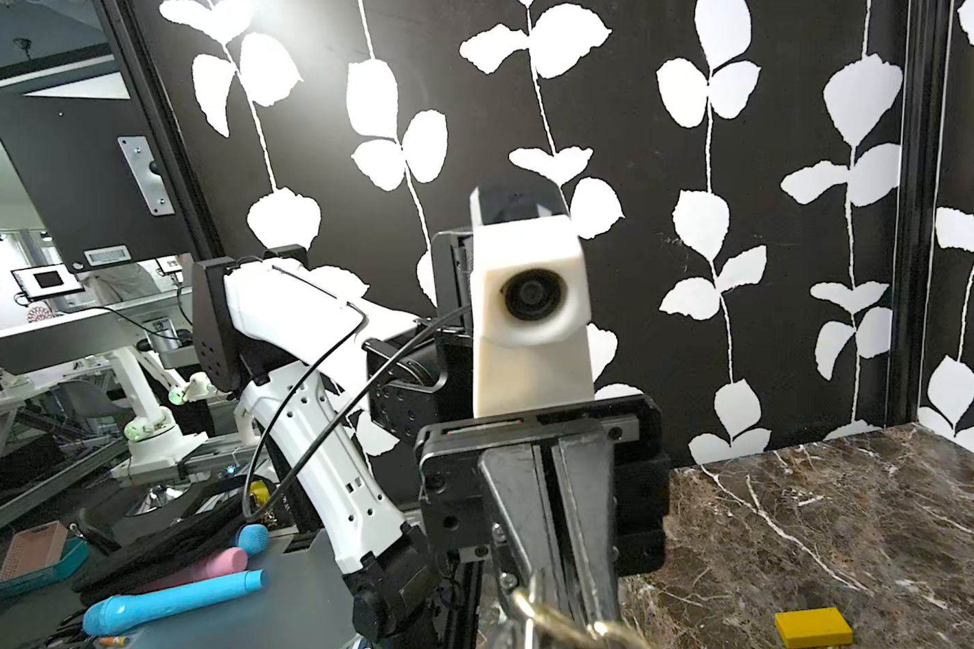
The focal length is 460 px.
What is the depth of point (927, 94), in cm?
61.0
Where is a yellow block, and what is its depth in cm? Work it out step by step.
Position in the image: (808, 628)
Endpoints: (779, 631), (847, 625)
Span in pixels = sqrt((847 - 779)^2 + (631 - 625)^2) = 68 px
Real span: about 6.3 cm
Distance = focal length * real span / span in pixels = 460 * 6.3 / 68 = 42.6 cm
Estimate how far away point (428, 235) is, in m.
0.677
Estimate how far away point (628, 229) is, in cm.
68.0
